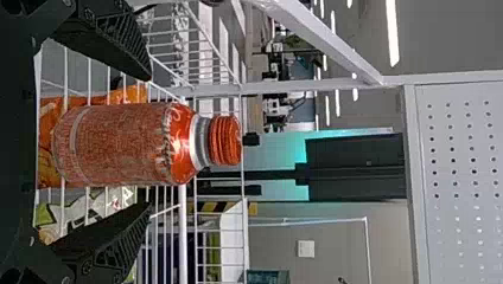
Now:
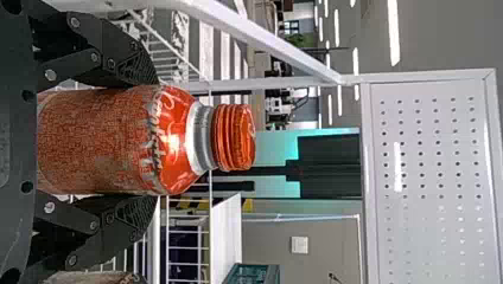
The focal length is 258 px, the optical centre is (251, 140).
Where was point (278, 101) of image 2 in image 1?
[275, 102]
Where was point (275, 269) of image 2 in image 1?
[286, 275]
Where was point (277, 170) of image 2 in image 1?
[286, 174]
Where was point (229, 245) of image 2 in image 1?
[238, 252]
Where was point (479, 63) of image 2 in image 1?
[481, 62]
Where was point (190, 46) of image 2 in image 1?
[190, 49]
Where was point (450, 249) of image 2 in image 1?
out of view
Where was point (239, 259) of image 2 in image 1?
[246, 265]
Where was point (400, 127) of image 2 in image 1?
[449, 132]
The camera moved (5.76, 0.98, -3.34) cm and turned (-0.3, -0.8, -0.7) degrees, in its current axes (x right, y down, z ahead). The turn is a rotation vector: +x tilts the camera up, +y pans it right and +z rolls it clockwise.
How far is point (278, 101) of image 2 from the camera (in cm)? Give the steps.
Match in image 1: (275, 102)
Lens distortion: small
Corrected for the turn = (275, 102) rotated by (0.3, 0.8, 0.7) degrees = (279, 101)
Shift in x = 279 - 278 = 1 px, too small to triangulate
Depth by eye ≈ 784.6 cm
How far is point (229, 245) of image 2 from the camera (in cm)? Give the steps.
Match in image 1: (238, 252)
Lens distortion: small
Corrected for the turn = (238, 252) rotated by (0.3, 0.8, 0.7) degrees = (240, 250)
Shift in x = 240 - 229 = 11 px
Pixels from centre = 240 - 251 = -11 px
Depth = (focal length * move right - pixels from centre * move ahead) / shift = (258 * 5.76 - (-11) * (-3.34)) / 11 = (1486.08 - 36.74) / 11 = 1449.34 / 11 = 131.8 cm
